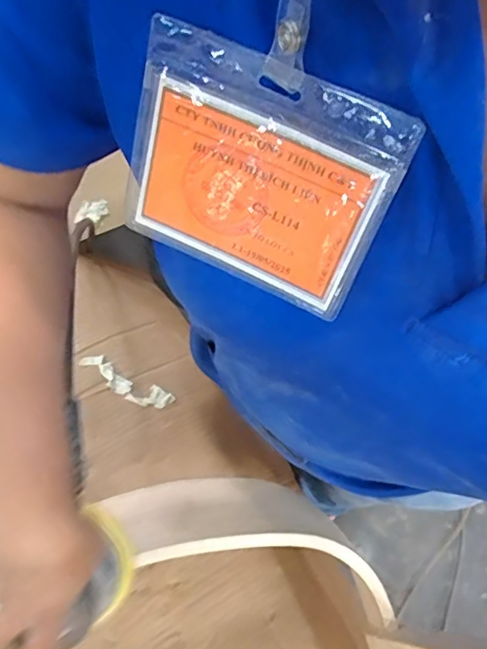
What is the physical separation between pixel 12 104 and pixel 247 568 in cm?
56.1

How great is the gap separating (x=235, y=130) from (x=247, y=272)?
0.057 m

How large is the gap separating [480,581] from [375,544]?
262 millimetres

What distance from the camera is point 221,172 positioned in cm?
20.9

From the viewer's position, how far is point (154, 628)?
0.613m

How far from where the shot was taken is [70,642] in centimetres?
41.7

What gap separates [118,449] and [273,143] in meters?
0.556

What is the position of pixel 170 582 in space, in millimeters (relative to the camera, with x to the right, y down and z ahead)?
(-85, 301, 633)

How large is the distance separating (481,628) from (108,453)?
1.010 metres

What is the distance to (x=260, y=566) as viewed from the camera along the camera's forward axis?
2.113 feet

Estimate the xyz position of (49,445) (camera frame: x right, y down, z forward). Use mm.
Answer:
(-131, 81, 368)

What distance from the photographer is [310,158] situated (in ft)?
0.638

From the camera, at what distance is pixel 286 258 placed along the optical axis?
21.7 cm

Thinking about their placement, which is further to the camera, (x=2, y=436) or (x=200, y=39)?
(x=2, y=436)

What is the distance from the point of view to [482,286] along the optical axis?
19.3 centimetres

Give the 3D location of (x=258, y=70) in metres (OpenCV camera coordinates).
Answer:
(0.005, -0.087, 0.185)

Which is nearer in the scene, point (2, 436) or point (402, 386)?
point (402, 386)

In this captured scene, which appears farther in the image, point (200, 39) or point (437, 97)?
point (200, 39)

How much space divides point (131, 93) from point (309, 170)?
75 millimetres

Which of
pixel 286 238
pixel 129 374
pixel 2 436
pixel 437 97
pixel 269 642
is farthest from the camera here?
pixel 129 374

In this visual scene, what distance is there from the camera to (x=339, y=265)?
209 mm

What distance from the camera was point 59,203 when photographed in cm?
36.5

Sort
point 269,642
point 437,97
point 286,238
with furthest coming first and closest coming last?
point 269,642, point 286,238, point 437,97
